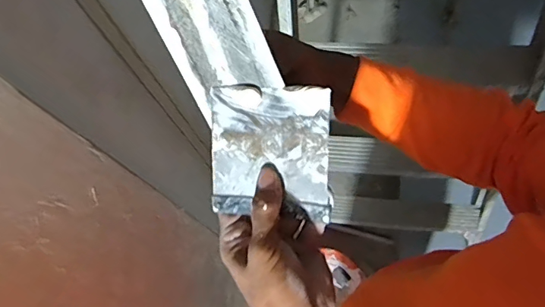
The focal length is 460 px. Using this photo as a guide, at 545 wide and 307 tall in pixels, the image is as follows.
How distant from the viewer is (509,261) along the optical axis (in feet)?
0.952

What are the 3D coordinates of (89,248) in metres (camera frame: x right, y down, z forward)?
(-0.187, 0.097, 0.466)

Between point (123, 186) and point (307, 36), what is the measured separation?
1.407 metres

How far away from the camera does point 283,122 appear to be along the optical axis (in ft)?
1.177

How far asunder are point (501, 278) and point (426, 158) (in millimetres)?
217

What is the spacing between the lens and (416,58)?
0.763 metres

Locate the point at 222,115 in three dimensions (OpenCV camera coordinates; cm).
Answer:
(-4.1, -3.1, 37.2)

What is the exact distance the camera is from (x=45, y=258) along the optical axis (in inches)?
15.57

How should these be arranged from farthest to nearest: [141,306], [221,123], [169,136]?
[169,136] → [141,306] → [221,123]

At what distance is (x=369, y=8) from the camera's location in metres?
1.696

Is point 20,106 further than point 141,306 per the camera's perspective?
No

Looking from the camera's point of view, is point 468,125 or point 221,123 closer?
point 221,123

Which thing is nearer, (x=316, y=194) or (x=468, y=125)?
(x=316, y=194)

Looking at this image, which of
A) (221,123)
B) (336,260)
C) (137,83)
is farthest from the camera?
(336,260)

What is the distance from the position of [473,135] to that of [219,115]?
0.260 m

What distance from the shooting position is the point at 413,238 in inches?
58.30

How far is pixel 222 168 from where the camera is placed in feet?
1.256

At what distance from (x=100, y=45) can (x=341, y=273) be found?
1059 millimetres

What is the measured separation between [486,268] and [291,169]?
15.5cm

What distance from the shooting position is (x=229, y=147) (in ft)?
1.234

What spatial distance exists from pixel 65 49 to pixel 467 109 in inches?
17.04

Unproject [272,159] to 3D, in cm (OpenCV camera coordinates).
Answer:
(0.0, 0.5, 36.7)

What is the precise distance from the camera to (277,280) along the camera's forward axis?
33.5 cm
